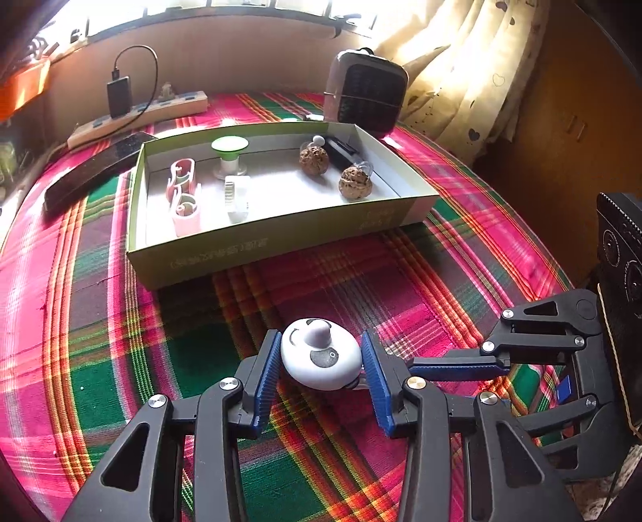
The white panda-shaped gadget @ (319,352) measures 4 centimetres across.
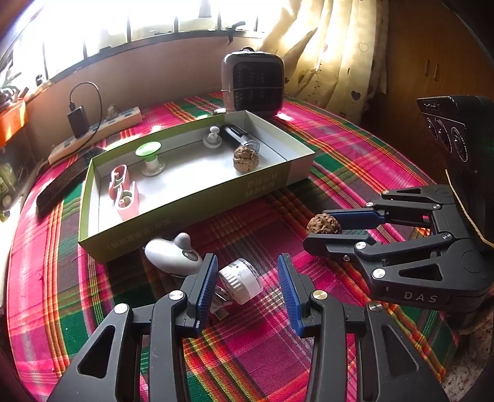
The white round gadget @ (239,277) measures 2 centimetres across.
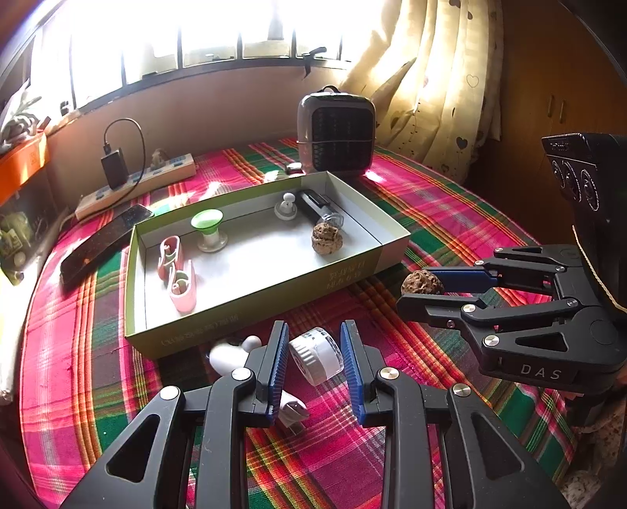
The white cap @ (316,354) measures 2 centimetres across.
